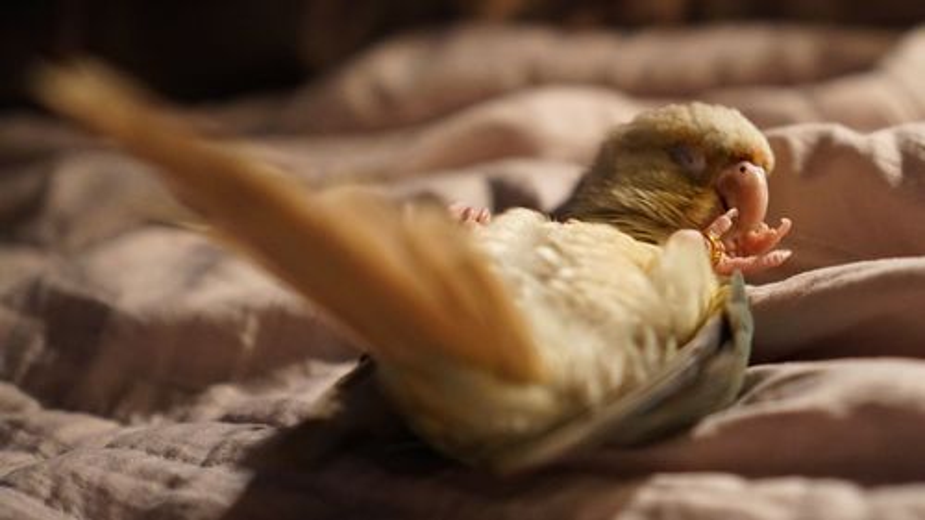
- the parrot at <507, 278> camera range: 40.8 cm
